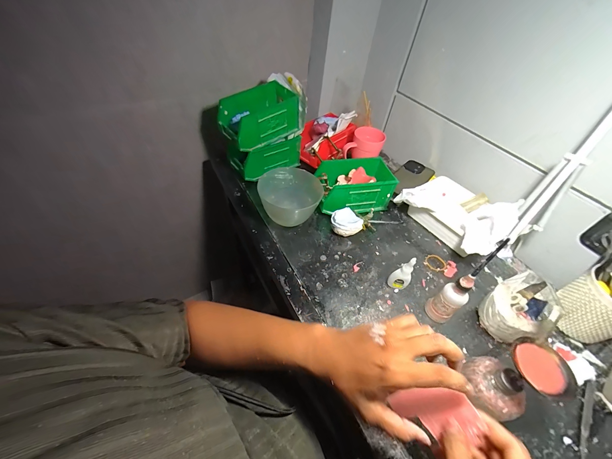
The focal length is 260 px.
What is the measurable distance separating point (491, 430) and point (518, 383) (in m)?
0.106

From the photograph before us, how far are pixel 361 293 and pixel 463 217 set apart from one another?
29.9cm

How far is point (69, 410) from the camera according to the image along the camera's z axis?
18.7 centimetres

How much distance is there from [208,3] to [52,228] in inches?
28.56

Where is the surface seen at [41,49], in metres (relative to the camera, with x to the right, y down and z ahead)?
(-0.438, -0.299, 0.433)

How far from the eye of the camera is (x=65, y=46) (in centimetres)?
44.3

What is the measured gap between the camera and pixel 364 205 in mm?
600

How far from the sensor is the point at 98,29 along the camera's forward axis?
0.550 metres

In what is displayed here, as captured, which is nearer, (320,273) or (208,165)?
(320,273)

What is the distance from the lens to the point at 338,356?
0.987 feet

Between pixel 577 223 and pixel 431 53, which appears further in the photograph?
pixel 431 53

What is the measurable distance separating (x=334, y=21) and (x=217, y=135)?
1.346 ft

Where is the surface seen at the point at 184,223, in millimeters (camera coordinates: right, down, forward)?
(-397, -20, 850)

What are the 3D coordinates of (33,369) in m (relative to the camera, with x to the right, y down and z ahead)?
(-0.200, 0.103, 0.191)

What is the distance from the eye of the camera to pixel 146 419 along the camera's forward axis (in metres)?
0.214

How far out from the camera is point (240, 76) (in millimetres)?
764

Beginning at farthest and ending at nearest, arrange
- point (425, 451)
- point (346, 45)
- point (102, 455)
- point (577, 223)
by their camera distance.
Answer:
point (346, 45) > point (577, 223) > point (425, 451) > point (102, 455)

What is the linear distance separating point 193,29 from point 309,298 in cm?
58.4

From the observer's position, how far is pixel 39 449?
0.163 metres

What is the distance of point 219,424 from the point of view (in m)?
0.262

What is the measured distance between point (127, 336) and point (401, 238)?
505mm

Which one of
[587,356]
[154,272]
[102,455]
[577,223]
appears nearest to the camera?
[102,455]

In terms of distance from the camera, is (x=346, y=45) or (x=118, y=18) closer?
(x=118, y=18)
